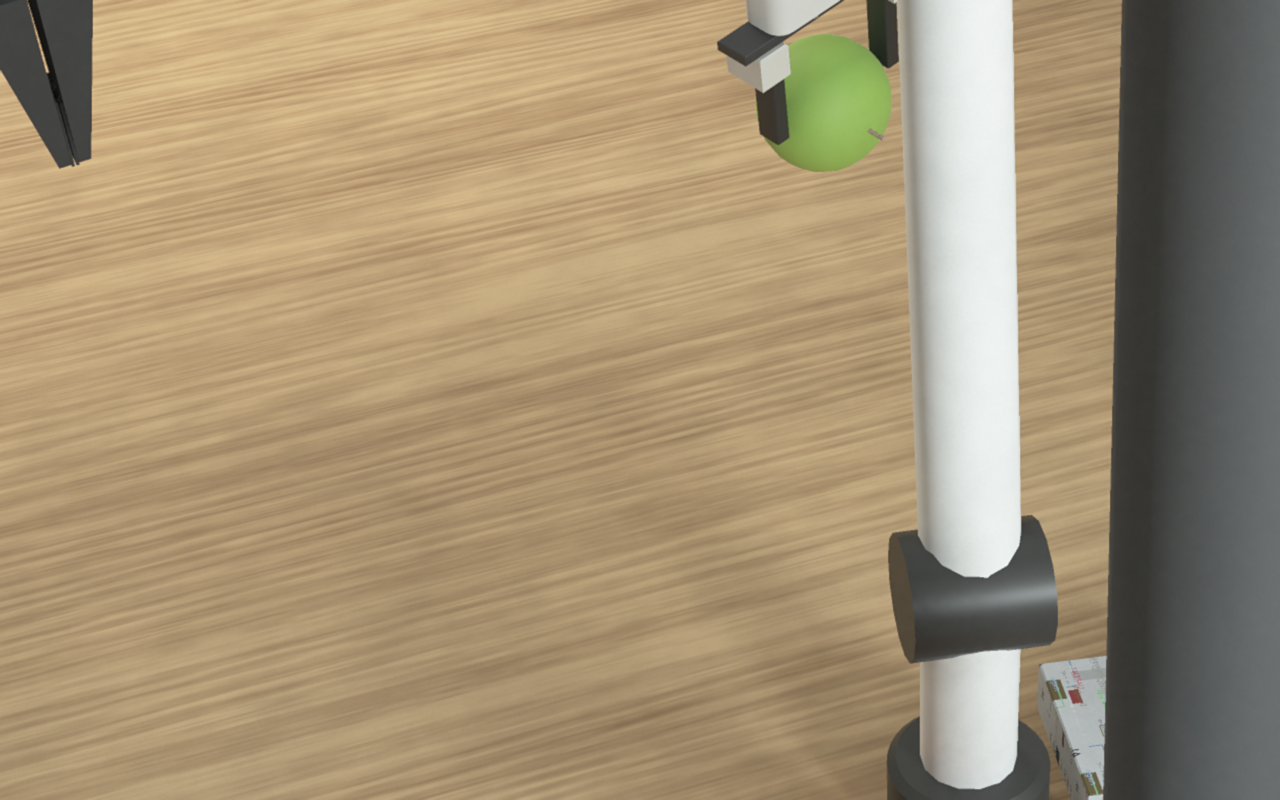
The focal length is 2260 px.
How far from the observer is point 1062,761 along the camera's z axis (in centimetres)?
103.0

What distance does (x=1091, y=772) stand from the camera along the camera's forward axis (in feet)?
3.27

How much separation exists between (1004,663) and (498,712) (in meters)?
0.27

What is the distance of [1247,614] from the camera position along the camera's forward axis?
2.027 ft

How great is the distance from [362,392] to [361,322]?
0.08 metres

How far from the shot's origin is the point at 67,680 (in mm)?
1138

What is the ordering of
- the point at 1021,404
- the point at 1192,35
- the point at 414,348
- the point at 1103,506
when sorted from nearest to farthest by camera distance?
the point at 1192,35 → the point at 1103,506 → the point at 1021,404 → the point at 414,348

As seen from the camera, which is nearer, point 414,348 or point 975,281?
point 975,281

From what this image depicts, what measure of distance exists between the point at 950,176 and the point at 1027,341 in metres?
0.49

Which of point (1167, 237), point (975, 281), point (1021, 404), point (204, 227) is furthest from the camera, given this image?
point (204, 227)

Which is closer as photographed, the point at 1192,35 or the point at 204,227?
the point at 1192,35

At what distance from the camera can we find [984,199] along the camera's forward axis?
84.8cm

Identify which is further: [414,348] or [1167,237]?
[414,348]

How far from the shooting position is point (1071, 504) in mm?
1196

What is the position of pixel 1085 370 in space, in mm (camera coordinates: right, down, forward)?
(255, -17, 1295)

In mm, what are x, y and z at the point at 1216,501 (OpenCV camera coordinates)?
(152, 27, 598)

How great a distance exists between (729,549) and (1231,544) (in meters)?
0.59

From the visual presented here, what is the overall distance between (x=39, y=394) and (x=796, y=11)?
0.54 metres

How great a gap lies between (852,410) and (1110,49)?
0.48 meters

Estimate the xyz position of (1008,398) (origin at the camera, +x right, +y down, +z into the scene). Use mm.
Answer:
(145, -1, 891)

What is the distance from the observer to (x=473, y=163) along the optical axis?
60.86 inches

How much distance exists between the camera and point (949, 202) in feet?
2.78

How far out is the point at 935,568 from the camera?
0.92 m
